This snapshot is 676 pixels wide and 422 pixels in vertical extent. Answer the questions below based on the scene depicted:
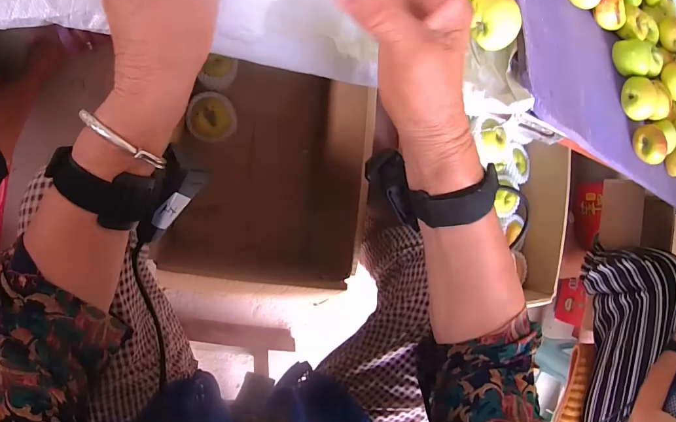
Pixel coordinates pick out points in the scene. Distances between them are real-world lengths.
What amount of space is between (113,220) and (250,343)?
23.51 inches

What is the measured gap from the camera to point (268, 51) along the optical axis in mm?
330

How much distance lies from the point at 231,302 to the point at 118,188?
579 mm

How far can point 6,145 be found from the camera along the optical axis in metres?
0.427

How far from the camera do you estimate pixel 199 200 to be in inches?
28.08

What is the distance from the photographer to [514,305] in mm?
287

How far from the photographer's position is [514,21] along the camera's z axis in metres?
0.378

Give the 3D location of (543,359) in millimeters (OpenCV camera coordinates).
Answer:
(565, 387, 917)

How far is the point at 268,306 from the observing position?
2.500ft

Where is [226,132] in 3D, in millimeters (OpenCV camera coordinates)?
(-191, -136, 666)

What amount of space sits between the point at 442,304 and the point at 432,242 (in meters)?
0.056

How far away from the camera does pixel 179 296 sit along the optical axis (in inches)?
27.92

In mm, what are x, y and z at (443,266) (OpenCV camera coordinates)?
(81, 42, 296)

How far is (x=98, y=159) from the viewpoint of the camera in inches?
7.29

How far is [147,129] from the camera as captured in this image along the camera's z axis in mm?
192
